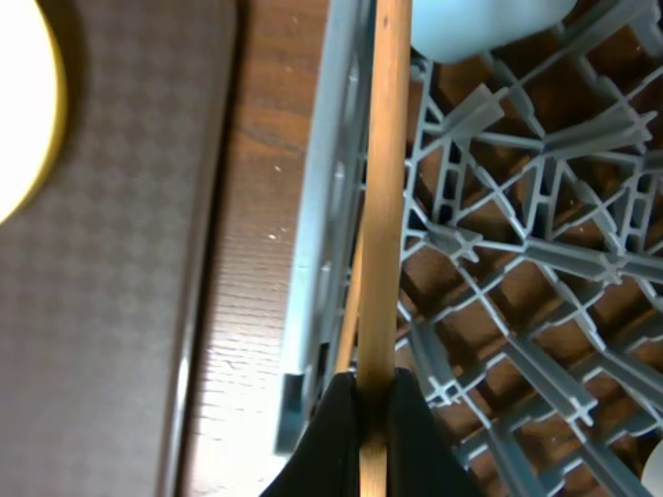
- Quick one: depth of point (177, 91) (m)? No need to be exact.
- Approximately 0.25 m.
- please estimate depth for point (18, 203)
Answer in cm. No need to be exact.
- Approximately 25 cm.
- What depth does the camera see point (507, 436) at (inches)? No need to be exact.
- Approximately 9 in.
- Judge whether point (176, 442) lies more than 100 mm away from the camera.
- Yes.
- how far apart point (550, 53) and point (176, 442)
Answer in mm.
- Approximately 301 mm.
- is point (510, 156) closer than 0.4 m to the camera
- Yes.
